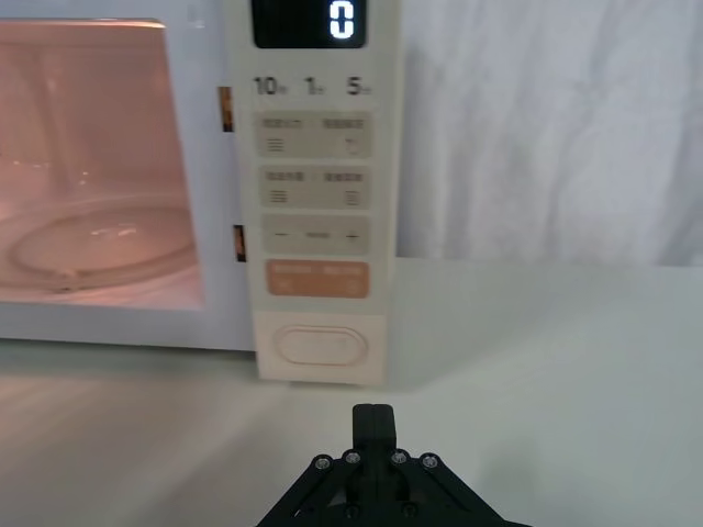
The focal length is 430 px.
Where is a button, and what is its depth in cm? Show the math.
Location: (301, 345)
Edge pixels: (274, 344), (367, 348)
Size in pixels = sqrt((367 - 274)^2 + (348 - 344)^2) = 93 px
True size: about 5.7 cm
Distance = focal length * true size / size in pixels = 430 * 5.7 / 93 = 26.4 cm
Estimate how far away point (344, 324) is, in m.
0.26
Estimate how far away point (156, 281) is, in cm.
33.1
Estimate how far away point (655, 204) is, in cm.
52.0
